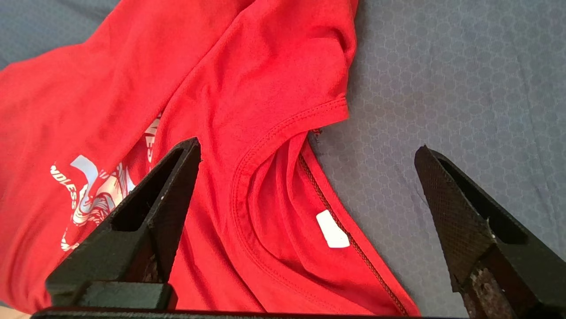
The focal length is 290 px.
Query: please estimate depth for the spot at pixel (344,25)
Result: 17.3 cm
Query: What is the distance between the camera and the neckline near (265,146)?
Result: 20.0 cm
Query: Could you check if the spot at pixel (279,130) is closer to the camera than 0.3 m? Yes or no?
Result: yes
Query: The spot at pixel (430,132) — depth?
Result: 18.2 cm
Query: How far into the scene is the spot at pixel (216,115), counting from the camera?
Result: 21.7 cm
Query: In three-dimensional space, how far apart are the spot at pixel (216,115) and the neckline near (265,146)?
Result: 4.9 cm
